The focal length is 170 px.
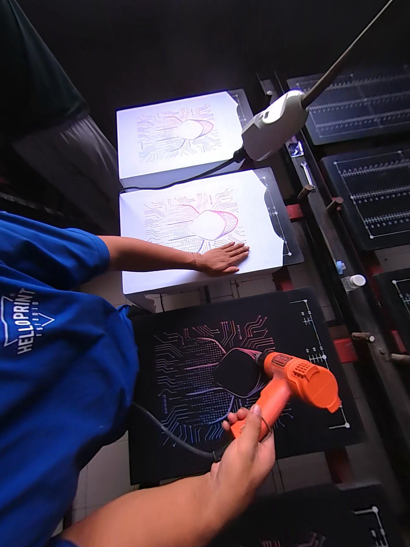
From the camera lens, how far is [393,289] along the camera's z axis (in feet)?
1.76

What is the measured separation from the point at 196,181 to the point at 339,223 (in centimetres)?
53.5

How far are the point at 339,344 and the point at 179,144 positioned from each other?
96.3cm

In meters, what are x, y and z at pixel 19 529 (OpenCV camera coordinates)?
(-0.177, 0.245, 0.166)

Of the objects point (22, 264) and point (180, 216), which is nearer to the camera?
point (22, 264)

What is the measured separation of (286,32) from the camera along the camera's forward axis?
65.9 centimetres

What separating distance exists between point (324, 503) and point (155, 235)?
85.5cm

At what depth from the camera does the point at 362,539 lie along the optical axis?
38.9 cm

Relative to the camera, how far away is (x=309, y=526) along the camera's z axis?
402 mm

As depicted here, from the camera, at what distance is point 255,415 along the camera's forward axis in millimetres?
270

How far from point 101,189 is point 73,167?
0.777 ft

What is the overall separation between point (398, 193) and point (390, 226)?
152 mm

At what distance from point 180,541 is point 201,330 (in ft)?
1.14

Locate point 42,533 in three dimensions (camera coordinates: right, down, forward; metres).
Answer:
(-0.176, 0.281, 0.188)

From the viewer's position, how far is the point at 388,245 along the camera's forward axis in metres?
0.59

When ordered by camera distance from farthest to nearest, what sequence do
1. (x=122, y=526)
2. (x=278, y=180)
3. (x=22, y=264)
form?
(x=278, y=180), (x=122, y=526), (x=22, y=264)

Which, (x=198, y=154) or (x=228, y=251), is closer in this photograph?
(x=228, y=251)

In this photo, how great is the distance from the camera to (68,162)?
33.77 inches

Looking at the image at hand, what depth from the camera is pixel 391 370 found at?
474 mm

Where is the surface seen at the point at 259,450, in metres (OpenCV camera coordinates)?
(0.079, 0.258, 0.253)

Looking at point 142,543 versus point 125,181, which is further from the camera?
point 125,181

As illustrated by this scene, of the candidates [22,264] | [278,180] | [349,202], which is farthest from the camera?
[278,180]

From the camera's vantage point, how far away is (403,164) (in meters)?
0.67
